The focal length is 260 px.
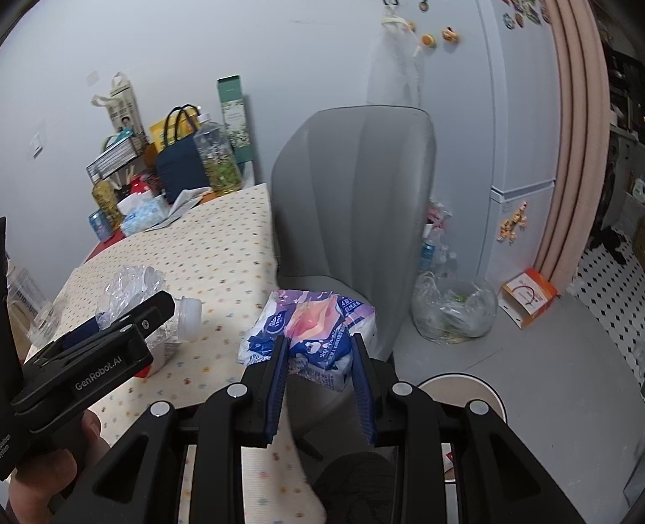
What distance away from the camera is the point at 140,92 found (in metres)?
0.692

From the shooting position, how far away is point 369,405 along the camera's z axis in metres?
0.073

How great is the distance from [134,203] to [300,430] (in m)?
0.717

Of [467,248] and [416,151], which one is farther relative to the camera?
[467,248]

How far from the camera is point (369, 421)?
0.069 meters

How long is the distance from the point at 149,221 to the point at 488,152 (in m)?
1.055

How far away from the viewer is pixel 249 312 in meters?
0.290

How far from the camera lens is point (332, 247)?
2.329ft

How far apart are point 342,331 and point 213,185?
0.644 metres

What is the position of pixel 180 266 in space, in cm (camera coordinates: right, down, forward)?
(-24.8, 0.6, 40.6)

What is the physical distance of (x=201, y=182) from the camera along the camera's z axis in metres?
0.681

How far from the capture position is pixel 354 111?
55.2cm

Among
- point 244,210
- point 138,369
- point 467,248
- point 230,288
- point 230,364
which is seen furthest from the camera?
point 467,248

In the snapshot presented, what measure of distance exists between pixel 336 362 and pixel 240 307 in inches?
8.45

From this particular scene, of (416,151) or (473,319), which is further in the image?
(473,319)

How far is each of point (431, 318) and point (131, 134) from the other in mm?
1360

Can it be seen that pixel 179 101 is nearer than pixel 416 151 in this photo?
No

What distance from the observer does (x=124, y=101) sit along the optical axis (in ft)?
2.078

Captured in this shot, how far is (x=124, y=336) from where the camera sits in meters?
0.084

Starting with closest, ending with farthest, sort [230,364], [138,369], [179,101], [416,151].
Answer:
[138,369] → [230,364] → [416,151] → [179,101]

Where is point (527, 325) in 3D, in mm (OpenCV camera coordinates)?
(945, 275, 894)

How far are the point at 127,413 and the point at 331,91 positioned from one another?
1.159m

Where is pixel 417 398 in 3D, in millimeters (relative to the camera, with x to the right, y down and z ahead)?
(30, 42, 69)
